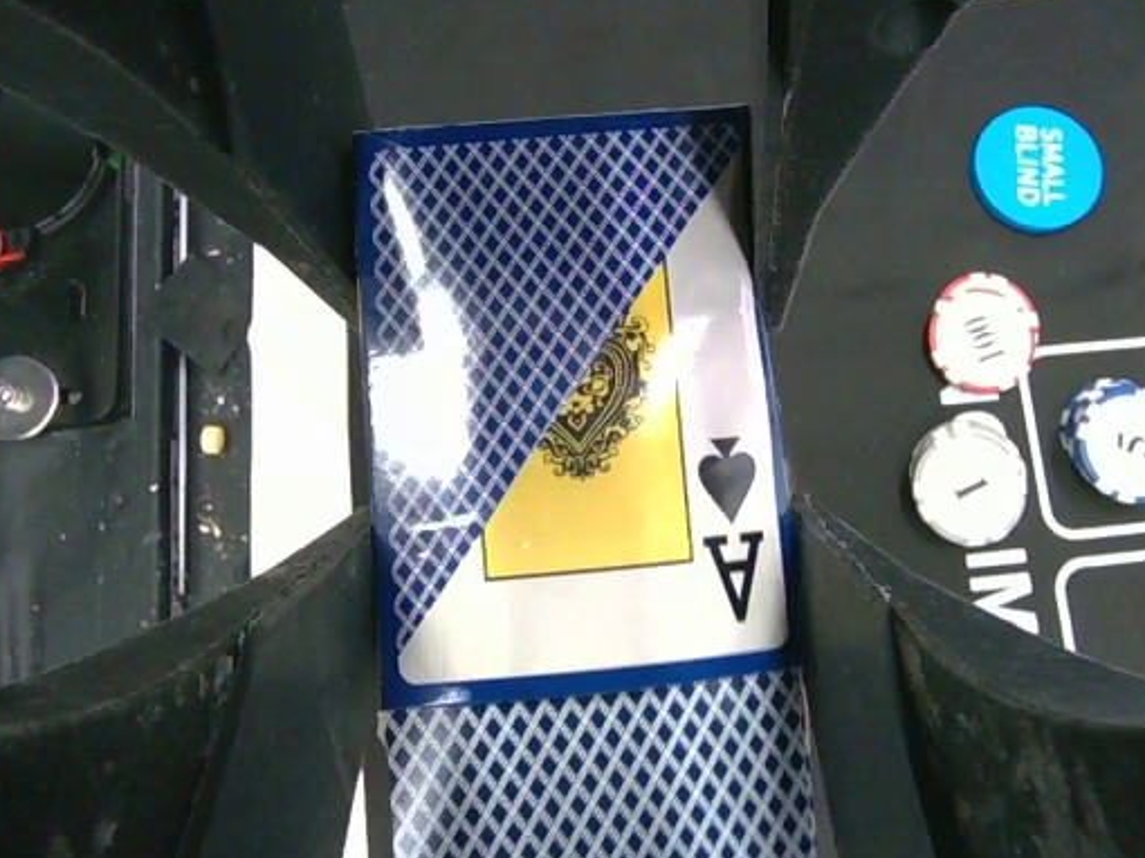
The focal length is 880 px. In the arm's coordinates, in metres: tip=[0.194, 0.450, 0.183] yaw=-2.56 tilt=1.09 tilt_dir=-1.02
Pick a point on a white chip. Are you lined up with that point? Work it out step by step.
White chip: at (984, 335)
Where the gripper would land if lowered straight down: (592, 525)
Offset right in the image: about 0.146 m
Offset up in the image: about 0.082 m
Image right, in the arm's axes = (cos(yaw), sin(yaw)) = (cos(-2.56), sin(-2.56)) = (-0.836, -0.549)
Image up, in the arm's axes = (-sin(yaw), cos(yaw)) = (0.549, -0.836)
Move = offset right * image right + offset up * image up = 0.146 * (-0.836, -0.549) + 0.082 * (0.549, -0.836) = (-0.077, -0.149) m
Target = tip + move = (0.194, 0.450) + (-0.077, -0.149) = (0.117, 0.301) m
Length of the move = sqrt((-0.077)^2 + (-0.149)^2) = 0.168 m
Lined up (within 0.02 m)? 0.168 >= 0.02, so no
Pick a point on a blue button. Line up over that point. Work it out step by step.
Blue button: at (1038, 169)
Where the gripper would land if lowered straight down: (592, 525)
Offset right in the image: about 0.174 m
Offset up in the image: about 0.149 m
Image right, in the arm's axes = (cos(yaw), sin(yaw)) = (cos(-2.56), sin(-2.56)) = (-0.836, -0.549)
Image up, in the arm's axes = (-sin(yaw), cos(yaw)) = (0.549, -0.836)
Move = offset right * image right + offset up * image up = 0.174 * (-0.836, -0.549) + 0.149 * (0.549, -0.836) = (-0.064, -0.220) m
Target = tip + move = (0.194, 0.450) + (-0.064, -0.220) = (0.130, 0.230) m
Length of the move = sqrt((-0.064)^2 + (-0.220)^2) = 0.229 m
Lined up before moving (within 0.02 m)? 0.229 >= 0.02, so no
